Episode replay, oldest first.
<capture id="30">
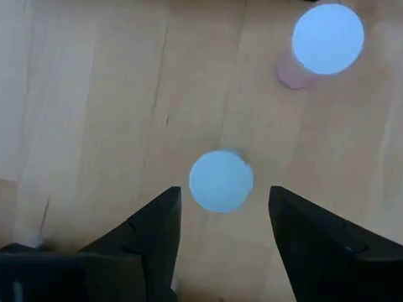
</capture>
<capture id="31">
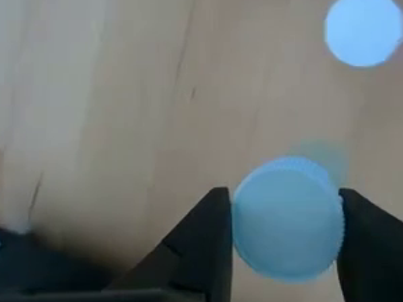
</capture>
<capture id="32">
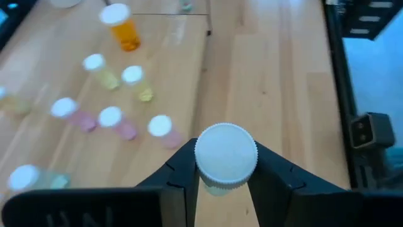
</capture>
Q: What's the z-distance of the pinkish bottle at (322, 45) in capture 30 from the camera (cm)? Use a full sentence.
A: Looking through the camera, the pinkish bottle at (322, 45) in capture 30 is about 10.2 centimeters away.
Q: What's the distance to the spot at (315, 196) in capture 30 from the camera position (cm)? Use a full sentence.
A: Along the camera's viewing axis, the spot at (315, 196) in capture 30 is 16.9 centimeters out.
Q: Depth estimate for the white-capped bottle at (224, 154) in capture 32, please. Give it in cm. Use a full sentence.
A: Measured from the camera, the white-capped bottle at (224, 154) in capture 32 is 8.6 centimeters away.
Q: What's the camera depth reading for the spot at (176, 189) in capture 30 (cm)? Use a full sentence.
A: Along the camera's viewing axis, the spot at (176, 189) in capture 30 is 10.1 centimeters out.
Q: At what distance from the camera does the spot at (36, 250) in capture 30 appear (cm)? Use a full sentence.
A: The estimated depth of the spot at (36, 250) in capture 30 from the camera is 19.0 centimeters.
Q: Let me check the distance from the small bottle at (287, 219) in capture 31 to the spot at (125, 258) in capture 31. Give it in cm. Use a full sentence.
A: The distance of the small bottle at (287, 219) in capture 31 from the spot at (125, 258) in capture 31 is about 18.7 centimeters.
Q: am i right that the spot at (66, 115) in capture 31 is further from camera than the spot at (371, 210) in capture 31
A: Yes.
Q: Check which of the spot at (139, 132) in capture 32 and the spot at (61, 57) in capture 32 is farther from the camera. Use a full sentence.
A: Of the spot at (139, 132) in capture 32 and the spot at (61, 57) in capture 32, the one farther from the camera is the spot at (61, 57) in capture 32.
